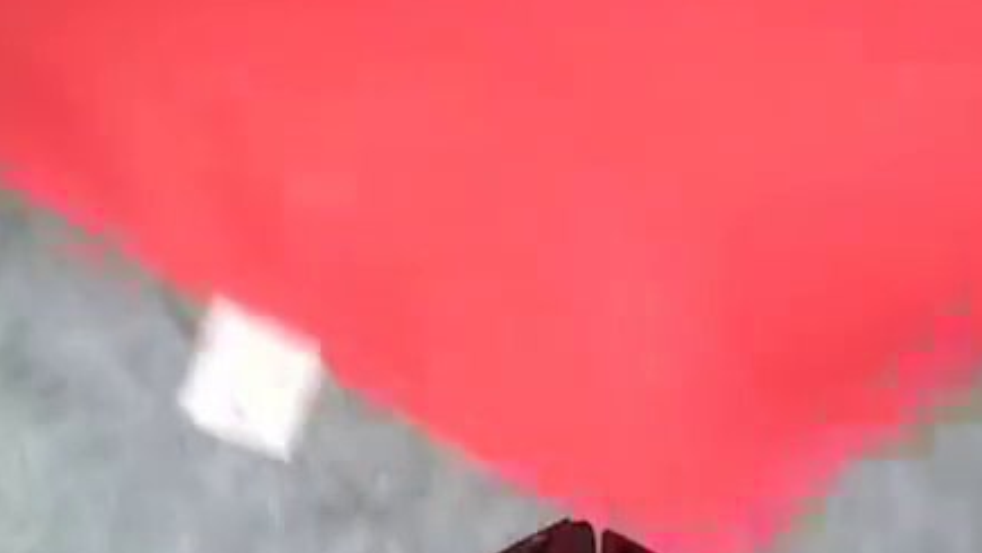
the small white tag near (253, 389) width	2.2 centimeters.
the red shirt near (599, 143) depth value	16.5 centimeters.
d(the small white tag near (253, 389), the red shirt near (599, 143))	7.7 centimeters.
